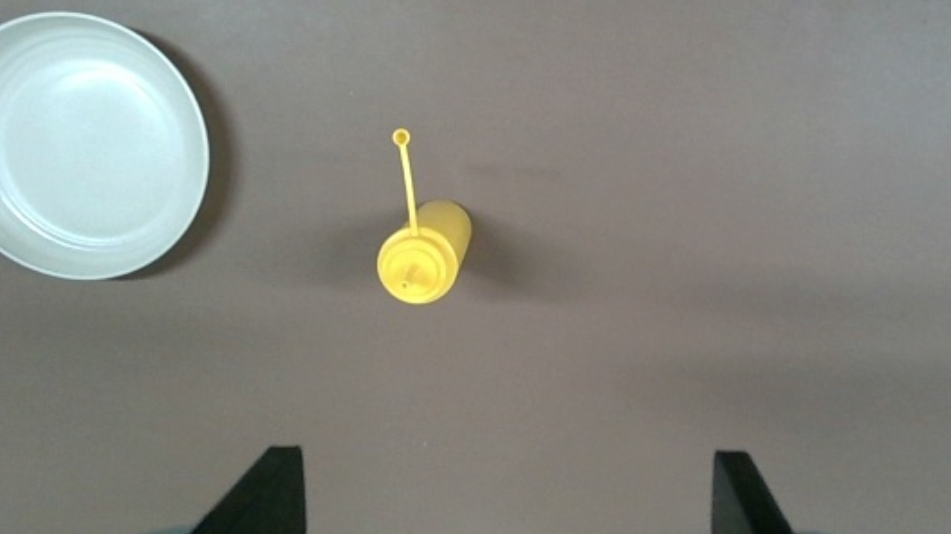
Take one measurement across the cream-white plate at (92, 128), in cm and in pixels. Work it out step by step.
Real span ≈ 19.7 cm
Edges: (93, 17), (93, 278)
Apparent span = 278 - 17 = 261 px
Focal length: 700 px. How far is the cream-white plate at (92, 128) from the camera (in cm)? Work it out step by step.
Distance from the camera = focal length × real span / apparent span = 700 × 19.7 / 261 = 52.8 cm
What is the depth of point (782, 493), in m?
0.596
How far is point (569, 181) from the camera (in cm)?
55.4
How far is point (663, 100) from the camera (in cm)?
54.7
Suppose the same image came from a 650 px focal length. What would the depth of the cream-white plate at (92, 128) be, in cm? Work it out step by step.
Distance from the camera = focal length × real span / apparent span = 650 × 19.7 / 261 = 49.1 cm
